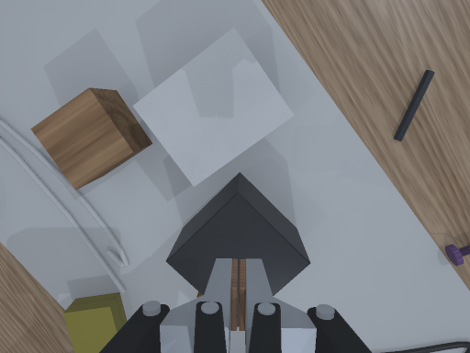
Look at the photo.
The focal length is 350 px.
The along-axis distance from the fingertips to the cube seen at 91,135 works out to 8.3 cm.
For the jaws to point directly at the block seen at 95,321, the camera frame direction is down.
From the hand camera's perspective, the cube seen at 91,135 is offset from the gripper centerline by 4.0 cm up.
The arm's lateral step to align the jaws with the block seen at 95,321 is 10.2 cm left.
